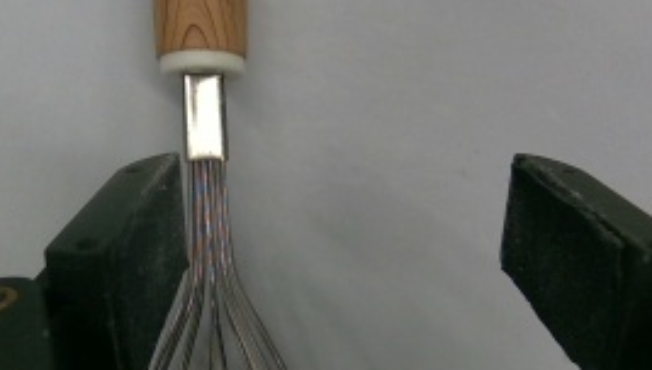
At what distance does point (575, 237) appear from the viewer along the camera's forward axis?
8.1 cm

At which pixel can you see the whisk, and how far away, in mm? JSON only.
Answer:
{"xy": [203, 125], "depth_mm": 120}

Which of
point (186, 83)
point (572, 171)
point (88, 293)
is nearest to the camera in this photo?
point (88, 293)

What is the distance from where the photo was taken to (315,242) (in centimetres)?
14.0

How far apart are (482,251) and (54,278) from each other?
0.365 feet

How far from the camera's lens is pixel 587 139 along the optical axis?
150mm

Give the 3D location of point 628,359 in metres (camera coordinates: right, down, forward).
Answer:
(0.042, 0.024, 0.074)

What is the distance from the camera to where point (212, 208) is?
12.2 cm

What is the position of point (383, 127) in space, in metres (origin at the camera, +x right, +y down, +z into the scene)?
(0.015, -0.015, 0.142)

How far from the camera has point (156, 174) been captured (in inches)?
3.58

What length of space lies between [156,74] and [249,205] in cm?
4.1

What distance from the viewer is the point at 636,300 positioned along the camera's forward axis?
7.1 centimetres

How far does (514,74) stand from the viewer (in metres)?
0.147

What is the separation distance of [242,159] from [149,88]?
3.0 centimetres

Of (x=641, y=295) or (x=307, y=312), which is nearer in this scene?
(x=641, y=295)

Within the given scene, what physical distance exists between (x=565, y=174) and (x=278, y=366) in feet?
0.285

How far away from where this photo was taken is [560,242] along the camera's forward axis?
8.5 centimetres

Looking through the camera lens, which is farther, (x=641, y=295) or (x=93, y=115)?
(x=93, y=115)
